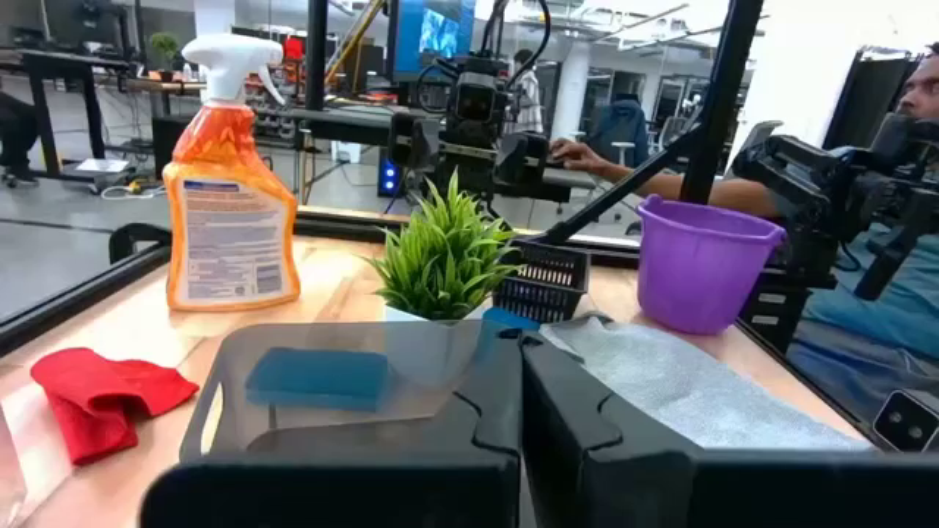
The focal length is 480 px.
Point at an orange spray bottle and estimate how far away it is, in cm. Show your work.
Position in the image: (232, 203)
Edge pixels: (224, 34), (234, 309)
Apparent size = √((234 − 224)² + (309 − 34)²) = 275 px
True size ≈ 26.0 cm
Depth = focal length × true size / apparent size = 480 × 26.0 / 275 = 45.4 cm
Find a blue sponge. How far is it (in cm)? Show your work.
Position in the image: (320, 379)
Edge pixels: (250, 375), (386, 382)
Apparent size = √((386 − 250)² + (382 − 375)²) = 136 px
True size ≈ 9.1 cm
Depth = focal length × true size / apparent size = 480 × 9.1 / 136 = 32.1 cm
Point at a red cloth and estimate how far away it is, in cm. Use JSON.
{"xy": [99, 389], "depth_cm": 30.5}
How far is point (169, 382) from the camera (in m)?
0.360
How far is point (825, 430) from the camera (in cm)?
38.3
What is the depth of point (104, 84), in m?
3.730
